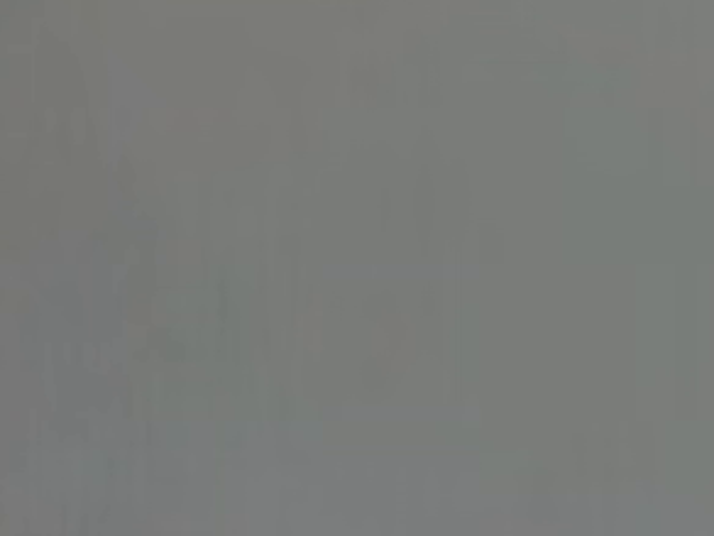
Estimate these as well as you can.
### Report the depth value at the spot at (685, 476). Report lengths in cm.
36 centimetres

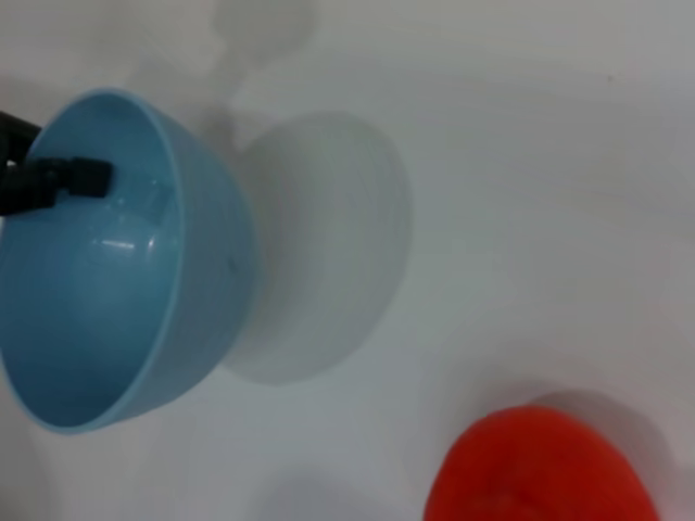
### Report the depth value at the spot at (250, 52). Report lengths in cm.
41 centimetres

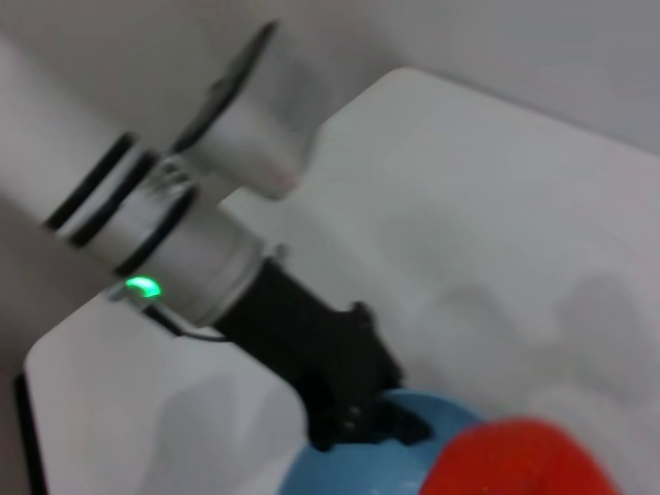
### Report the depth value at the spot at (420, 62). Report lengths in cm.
76 centimetres

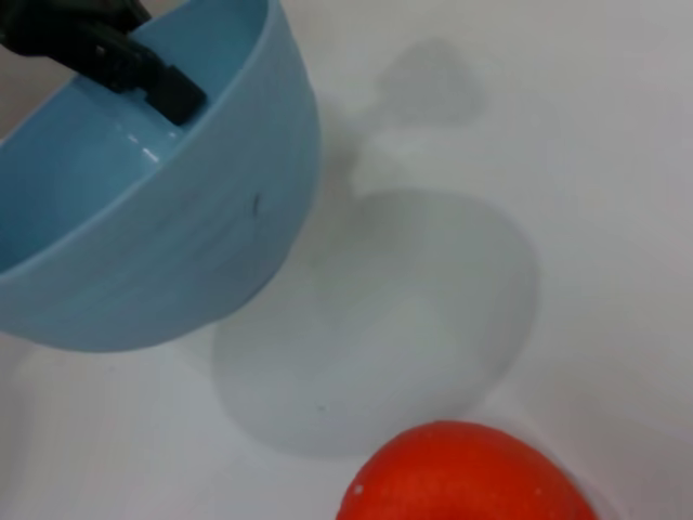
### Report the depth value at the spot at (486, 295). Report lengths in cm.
27 centimetres

